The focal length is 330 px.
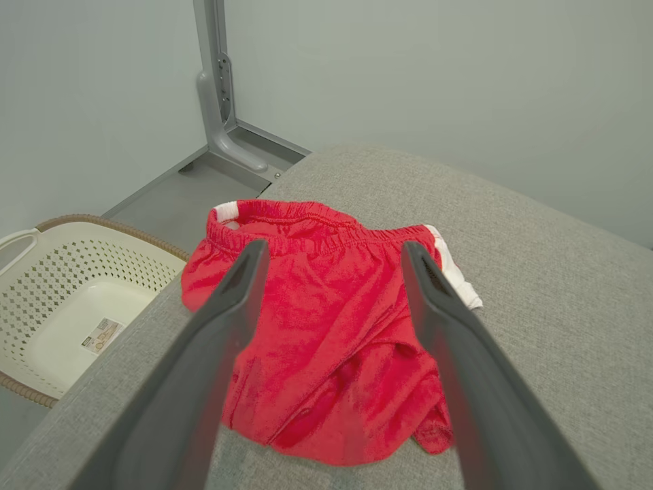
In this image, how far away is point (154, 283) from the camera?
585mm

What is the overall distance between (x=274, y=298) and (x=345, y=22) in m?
0.58

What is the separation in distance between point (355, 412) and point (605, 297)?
9.32 inches

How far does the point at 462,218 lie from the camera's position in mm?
310

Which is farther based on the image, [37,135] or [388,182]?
[37,135]

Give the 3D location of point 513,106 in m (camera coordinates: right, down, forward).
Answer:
(0.308, -0.229, 0.541)

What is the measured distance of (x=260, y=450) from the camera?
0.584 feet

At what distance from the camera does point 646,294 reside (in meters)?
0.28

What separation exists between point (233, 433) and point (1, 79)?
1.610 feet

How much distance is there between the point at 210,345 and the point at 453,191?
1.052 feet

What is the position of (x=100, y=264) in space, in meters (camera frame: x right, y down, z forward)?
(-0.402, 0.034, 0.576)

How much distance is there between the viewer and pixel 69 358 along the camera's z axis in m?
0.53

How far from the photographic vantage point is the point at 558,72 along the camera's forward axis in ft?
1.58

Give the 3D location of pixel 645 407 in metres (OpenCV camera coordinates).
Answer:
(0.205, 0.105, 0.210)

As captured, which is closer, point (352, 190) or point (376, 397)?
point (376, 397)

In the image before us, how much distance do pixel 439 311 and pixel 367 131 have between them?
675mm

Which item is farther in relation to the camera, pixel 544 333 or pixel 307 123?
pixel 307 123

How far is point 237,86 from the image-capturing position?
0.79 metres

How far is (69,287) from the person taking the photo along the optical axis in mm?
563

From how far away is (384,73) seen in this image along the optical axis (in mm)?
605

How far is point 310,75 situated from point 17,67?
480mm

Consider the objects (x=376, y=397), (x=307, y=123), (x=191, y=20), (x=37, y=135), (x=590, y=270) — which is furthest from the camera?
(x=307, y=123)

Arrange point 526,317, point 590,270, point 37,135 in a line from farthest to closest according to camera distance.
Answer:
point 37,135
point 590,270
point 526,317
